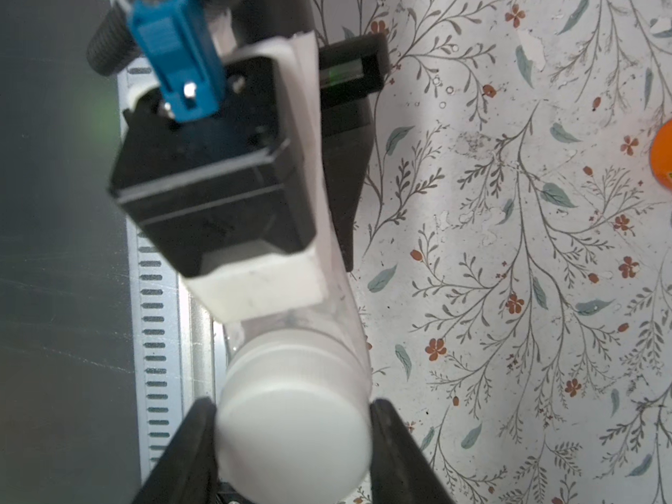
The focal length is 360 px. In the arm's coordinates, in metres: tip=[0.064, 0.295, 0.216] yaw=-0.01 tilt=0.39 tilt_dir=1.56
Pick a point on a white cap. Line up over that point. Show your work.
White cap: at (292, 419)
Spot straight below the gripper: (295, 423)
Offset right in the image ≈ -0.001 m
Offset up in the image ≈ 0.011 m
Image right, in the arm's axes = (cos(yaw), sin(yaw)) = (cos(-0.01), sin(-0.01)) = (1.000, -0.010)
Image up, in the arm's axes = (-sin(yaw), cos(yaw)) = (0.010, 1.000)
Move = offset right × image right + offset up × image up = -0.001 × (1.000, -0.010) + 0.011 × (0.010, 1.000) = (-0.001, 0.011) m
New position = tip + move = (0.064, 0.295) + (-0.001, 0.011) = (0.063, 0.306) m
Distance to move = √((-0.001)² + 0.011²) = 0.011 m
Already lined up (within 0.02 m)? 0.011 < 0.02, so yes
